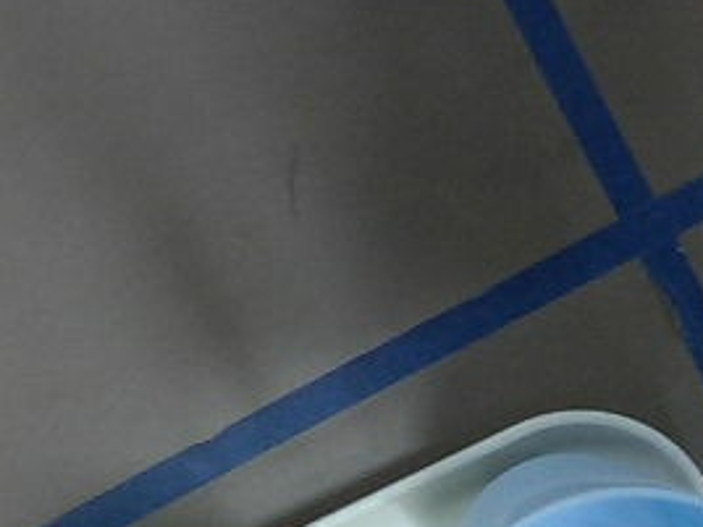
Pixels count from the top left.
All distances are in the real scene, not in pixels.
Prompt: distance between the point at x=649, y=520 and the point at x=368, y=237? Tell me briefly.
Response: Estimated: 9.6 centimetres.

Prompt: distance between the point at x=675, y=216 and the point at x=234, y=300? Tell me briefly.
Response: Estimated: 10.8 centimetres.

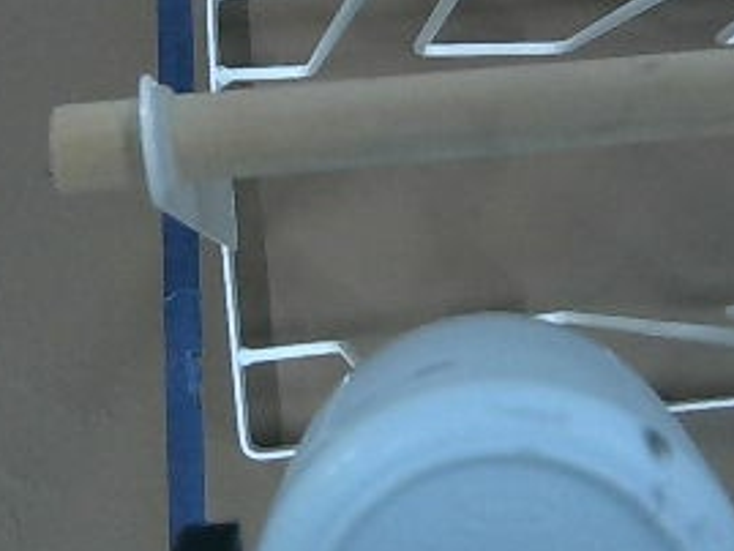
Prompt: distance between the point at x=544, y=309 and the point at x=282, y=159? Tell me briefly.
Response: Estimated: 18.8 centimetres.

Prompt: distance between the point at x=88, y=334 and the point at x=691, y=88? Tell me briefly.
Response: Estimated: 21.8 centimetres.

